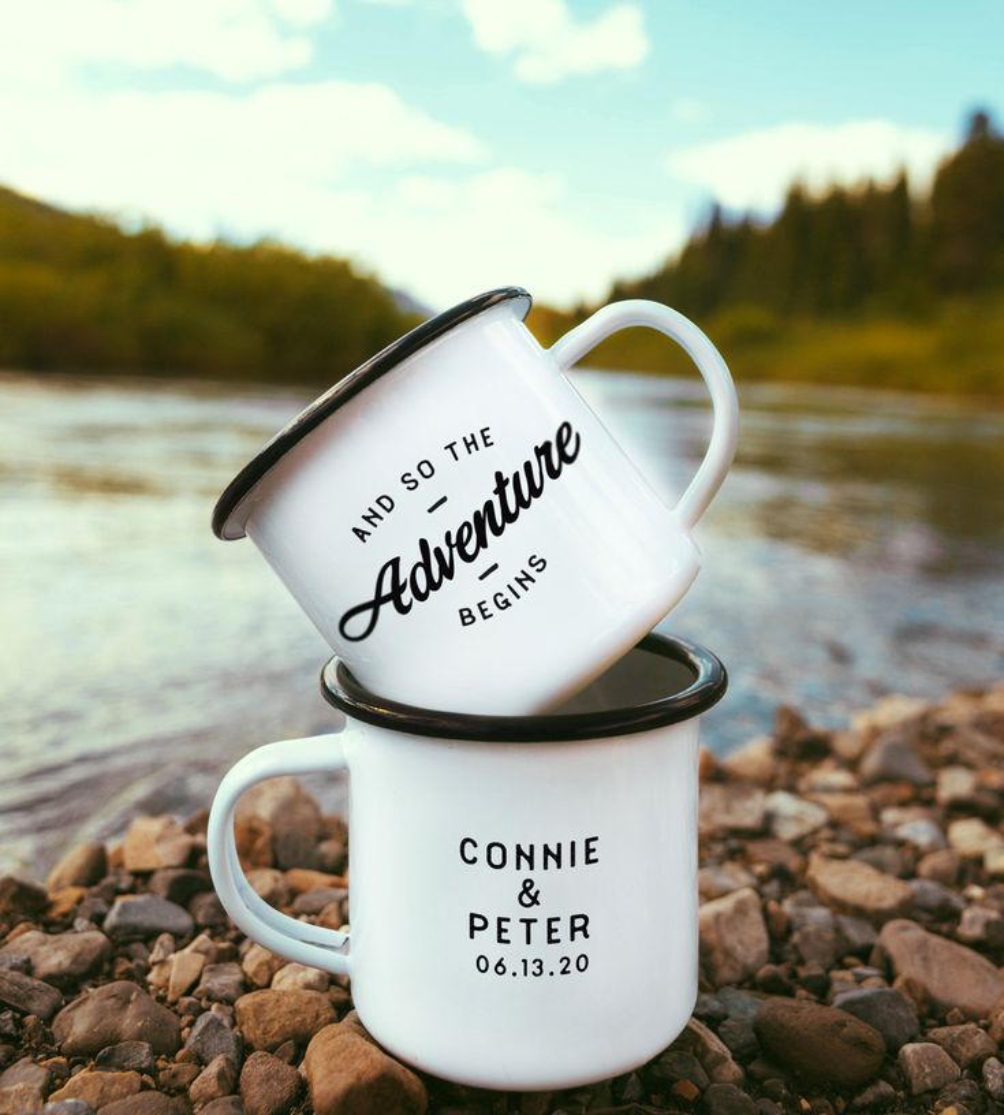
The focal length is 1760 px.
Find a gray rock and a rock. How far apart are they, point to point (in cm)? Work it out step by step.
Gray rock: pixel (115, 1021), depth ≈ 44.0 cm
Rock: pixel (820, 1043), depth ≈ 43.5 cm
Difference across the image ≈ 17.5 cm
Depth difference = 44.0 − 43.5 = 0.5 cm
Total distance = √(difference across the image² + depth difference²) = √(17.5² + 0.5²) = 17.5 cm
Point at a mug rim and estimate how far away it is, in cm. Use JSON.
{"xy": [542, 722], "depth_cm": 37.0}
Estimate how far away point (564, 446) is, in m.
0.390
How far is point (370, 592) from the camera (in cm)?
38.9
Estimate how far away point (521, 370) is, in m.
0.394
